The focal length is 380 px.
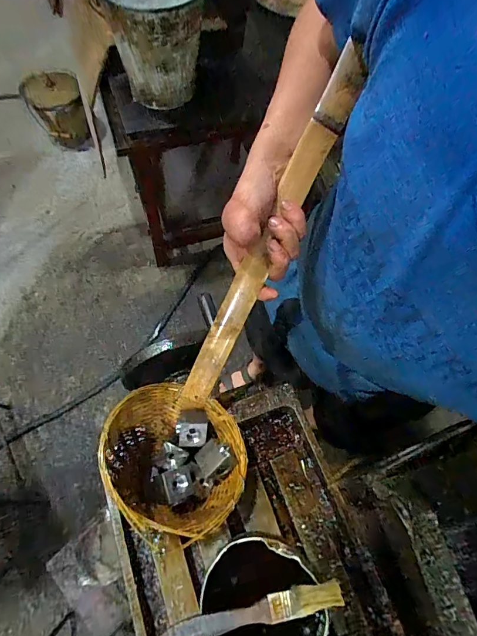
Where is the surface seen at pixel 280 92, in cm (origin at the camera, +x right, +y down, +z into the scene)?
(4.1, -22.1, 36.9)

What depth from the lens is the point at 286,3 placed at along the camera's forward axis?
3.117 feet

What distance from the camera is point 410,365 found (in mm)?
373

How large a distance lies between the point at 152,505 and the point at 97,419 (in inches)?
38.16

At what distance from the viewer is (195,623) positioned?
0.31m

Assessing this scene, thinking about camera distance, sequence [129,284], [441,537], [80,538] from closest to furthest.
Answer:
1. [441,537]
2. [80,538]
3. [129,284]

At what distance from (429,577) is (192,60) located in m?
1.08

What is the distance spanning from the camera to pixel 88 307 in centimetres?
139.1

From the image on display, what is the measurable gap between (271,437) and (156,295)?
1.11 metres

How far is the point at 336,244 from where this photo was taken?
356 millimetres

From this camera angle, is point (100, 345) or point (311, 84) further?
point (100, 345)

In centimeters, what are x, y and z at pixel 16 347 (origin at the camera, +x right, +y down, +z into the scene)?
(-84.1, 11.2, 143.2)

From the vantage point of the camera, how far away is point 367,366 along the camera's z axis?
0.43m

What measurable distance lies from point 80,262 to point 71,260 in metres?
0.03

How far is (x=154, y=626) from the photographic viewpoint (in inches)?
14.48

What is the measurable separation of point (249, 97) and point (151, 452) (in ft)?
3.68

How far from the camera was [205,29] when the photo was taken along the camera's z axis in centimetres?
93.0

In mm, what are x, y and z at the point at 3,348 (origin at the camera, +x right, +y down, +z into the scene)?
(-876, 115, 1409)

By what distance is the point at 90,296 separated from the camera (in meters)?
1.40

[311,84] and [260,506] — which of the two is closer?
[311,84]

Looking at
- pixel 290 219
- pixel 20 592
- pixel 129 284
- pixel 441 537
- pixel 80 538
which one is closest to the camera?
pixel 290 219

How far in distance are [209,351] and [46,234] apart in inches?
57.47

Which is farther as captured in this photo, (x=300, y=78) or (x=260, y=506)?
(x=260, y=506)
